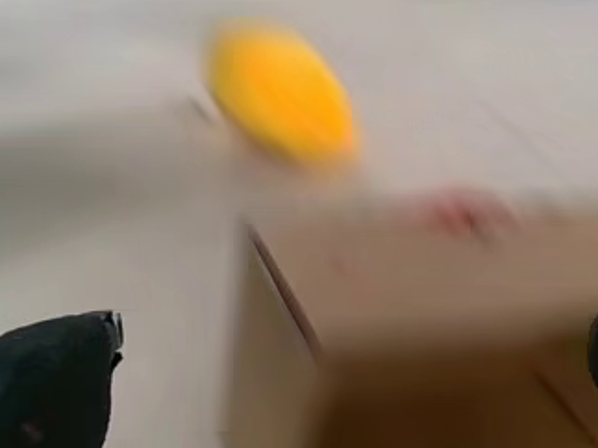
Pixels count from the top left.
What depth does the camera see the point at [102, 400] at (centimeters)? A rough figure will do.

9

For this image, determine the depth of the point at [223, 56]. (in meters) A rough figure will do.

0.44

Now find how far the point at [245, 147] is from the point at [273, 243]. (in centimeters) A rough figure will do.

26

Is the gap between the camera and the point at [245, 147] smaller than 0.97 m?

yes

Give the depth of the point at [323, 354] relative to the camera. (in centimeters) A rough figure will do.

17

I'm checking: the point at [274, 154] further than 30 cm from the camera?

yes

